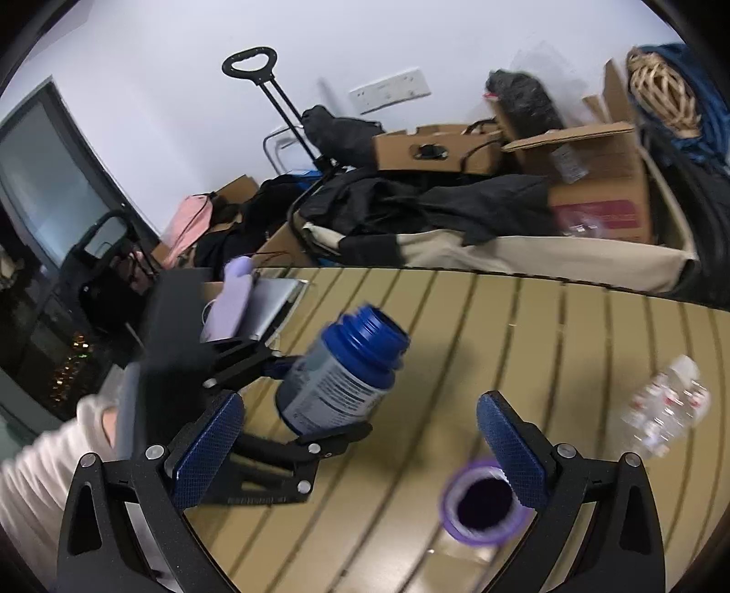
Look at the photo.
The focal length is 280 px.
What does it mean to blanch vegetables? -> Boil them briefly, then cool in ice water.
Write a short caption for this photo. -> A black gripper holds an open blue bottle over a slatted table in a cluttered room.
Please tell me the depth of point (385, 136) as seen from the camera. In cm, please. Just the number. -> 43.0
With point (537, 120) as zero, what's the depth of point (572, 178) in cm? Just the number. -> -4.9
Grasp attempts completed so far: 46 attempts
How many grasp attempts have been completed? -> 46 attempts
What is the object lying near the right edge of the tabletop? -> It is a clear plastic bottle with a whitish cap.
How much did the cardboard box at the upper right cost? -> Can't tell from the photo.
